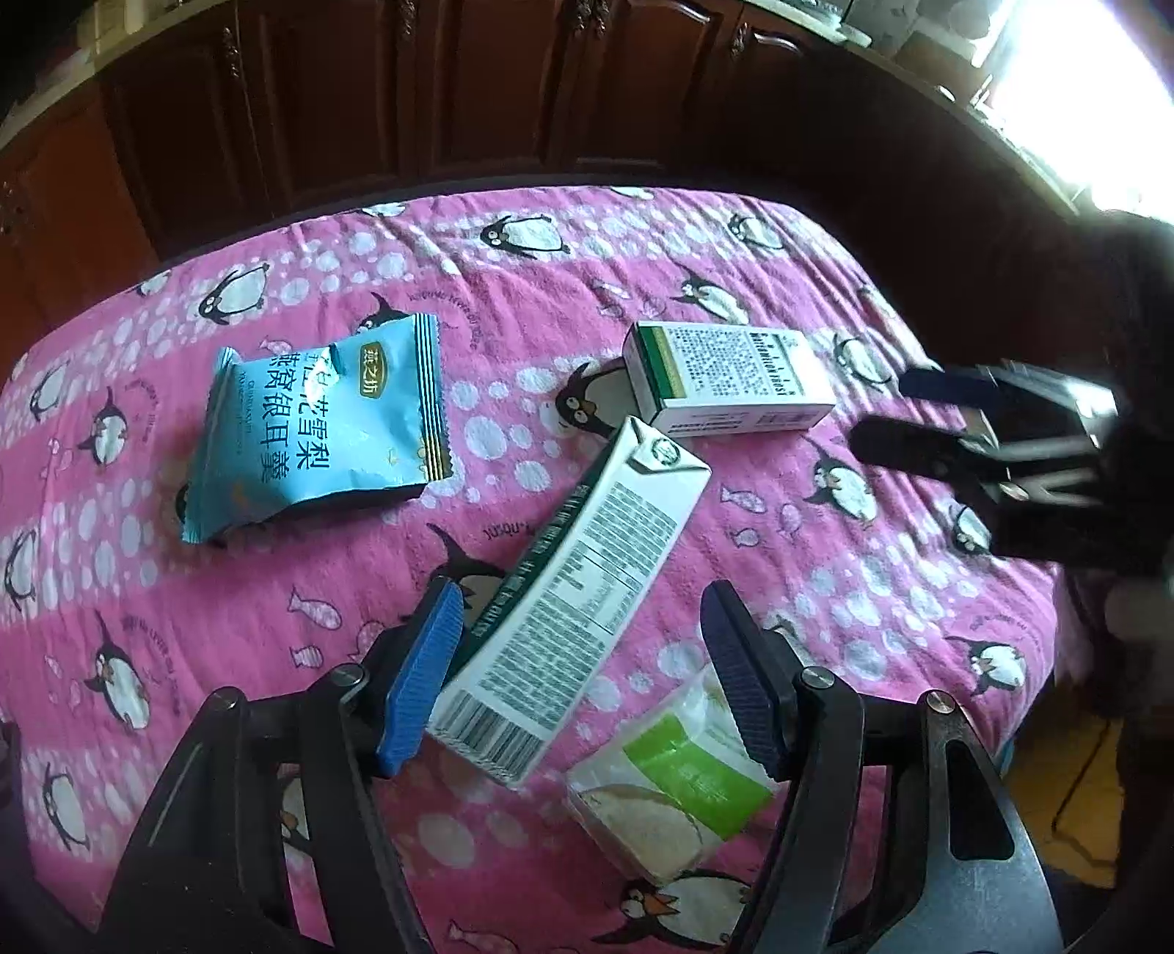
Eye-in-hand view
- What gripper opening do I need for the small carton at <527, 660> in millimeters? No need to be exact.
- Approximately 35mm
